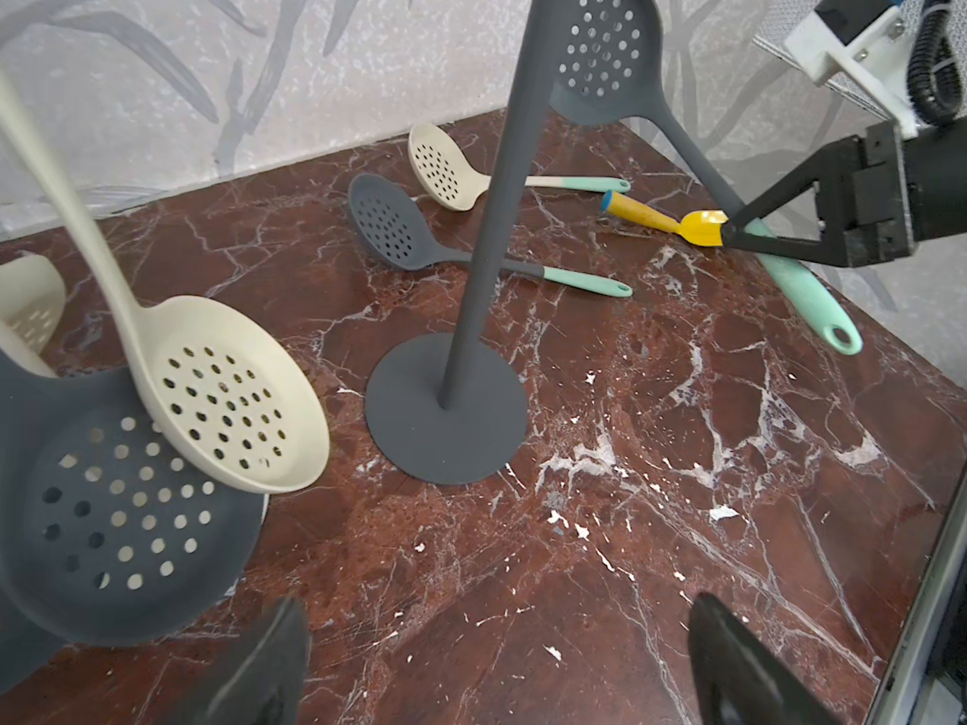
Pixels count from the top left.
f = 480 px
The planar move that aligns the end effector with the grey shaft seen at (544,42) is 0.02 m to the right and 0.10 m up.
Moving straight along its axis, the tool tip reaches the level of the grey shaft seen at (544,42) after 0.18 m.
